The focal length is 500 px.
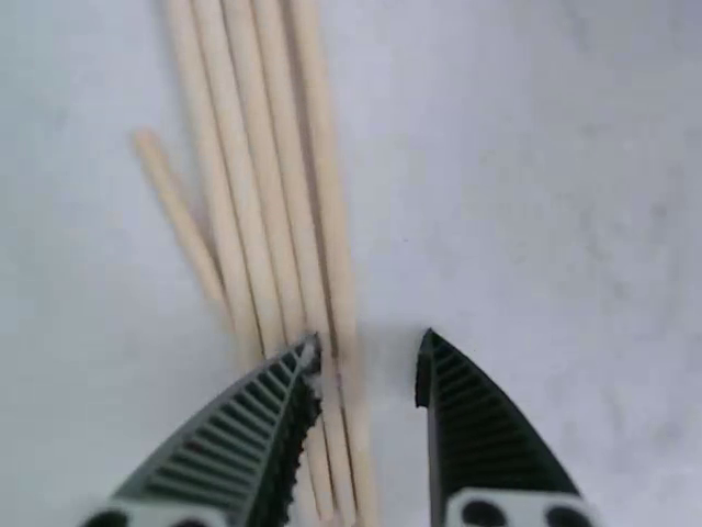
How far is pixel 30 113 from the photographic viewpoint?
0.391 feet

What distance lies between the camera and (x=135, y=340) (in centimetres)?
14.6

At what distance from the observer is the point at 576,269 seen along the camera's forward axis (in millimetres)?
134

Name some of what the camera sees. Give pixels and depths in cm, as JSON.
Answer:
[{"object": "loose chopsticks", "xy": [263, 164], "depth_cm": 12.2}]

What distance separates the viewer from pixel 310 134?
0.119 metres

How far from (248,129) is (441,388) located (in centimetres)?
7.5

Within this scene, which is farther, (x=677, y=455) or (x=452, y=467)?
(x=677, y=455)

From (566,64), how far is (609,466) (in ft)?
0.403

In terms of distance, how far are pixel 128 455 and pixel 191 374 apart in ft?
0.133

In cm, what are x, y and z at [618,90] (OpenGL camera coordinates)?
(6.4, 3.9, -11.5)

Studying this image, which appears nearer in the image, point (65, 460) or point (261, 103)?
point (261, 103)

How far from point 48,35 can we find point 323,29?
62 millimetres

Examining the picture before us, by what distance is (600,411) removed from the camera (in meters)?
0.151

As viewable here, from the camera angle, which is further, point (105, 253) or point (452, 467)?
point (105, 253)

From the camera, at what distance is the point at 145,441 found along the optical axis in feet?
0.531

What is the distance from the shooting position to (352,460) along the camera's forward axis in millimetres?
153

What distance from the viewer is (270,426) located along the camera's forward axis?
98 mm

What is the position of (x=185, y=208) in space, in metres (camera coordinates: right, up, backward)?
(-0.040, 0.013, -0.127)
